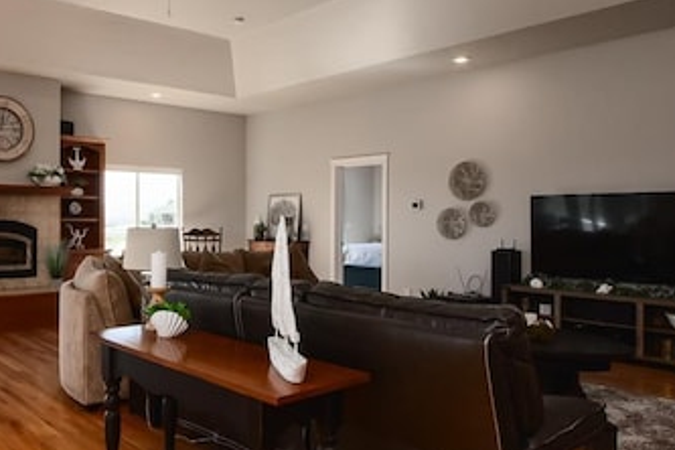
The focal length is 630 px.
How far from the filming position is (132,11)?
20.7 feet

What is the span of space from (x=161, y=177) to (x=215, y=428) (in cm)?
660

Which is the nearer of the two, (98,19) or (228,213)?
(98,19)

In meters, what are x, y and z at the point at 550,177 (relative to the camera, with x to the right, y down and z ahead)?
(2.10, -0.50, 6.94)

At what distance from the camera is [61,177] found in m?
7.24

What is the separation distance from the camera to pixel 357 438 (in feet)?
8.57

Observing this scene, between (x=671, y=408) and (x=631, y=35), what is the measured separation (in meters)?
3.39

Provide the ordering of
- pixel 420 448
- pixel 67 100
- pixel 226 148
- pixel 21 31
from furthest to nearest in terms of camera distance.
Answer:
pixel 226 148
pixel 67 100
pixel 21 31
pixel 420 448

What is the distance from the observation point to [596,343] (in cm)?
435

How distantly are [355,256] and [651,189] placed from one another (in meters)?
4.58

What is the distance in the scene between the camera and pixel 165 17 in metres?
6.58

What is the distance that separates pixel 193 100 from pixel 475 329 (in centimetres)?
722

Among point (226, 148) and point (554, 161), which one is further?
point (226, 148)

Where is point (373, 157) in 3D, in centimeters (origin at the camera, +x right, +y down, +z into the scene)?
(42, -89, 838)

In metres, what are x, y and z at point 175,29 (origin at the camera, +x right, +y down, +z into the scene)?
(-1.93, -2.33, 7.20)

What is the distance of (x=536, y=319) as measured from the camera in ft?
15.3

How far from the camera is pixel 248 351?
106 inches

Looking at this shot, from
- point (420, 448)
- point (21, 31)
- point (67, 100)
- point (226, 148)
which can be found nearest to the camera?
point (420, 448)

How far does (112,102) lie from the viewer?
334 inches

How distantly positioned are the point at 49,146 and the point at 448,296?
4971 millimetres

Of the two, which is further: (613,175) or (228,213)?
(228,213)

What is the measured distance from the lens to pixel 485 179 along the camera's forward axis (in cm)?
739

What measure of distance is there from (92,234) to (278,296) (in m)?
6.61
